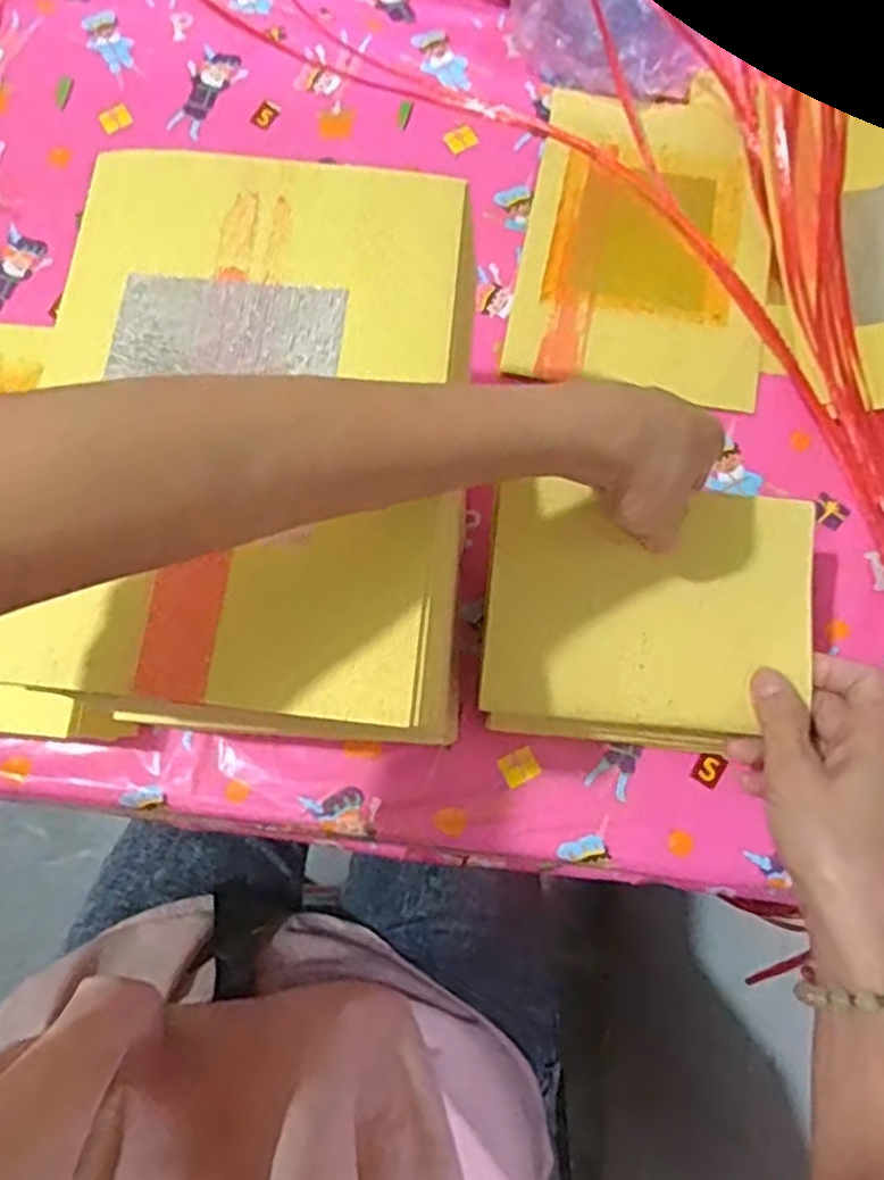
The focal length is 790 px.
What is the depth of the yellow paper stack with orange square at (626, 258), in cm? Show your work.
Edges: (702, 92), (700, 405)
Real size ≈ 21.3 cm
Size in the image = sqrt((702 - 700)^2 + (405 - 92)^2) = 313 px
Depth = focal length * real size / size in the image = 790 * 21.3 / 313 = 53.8 cm
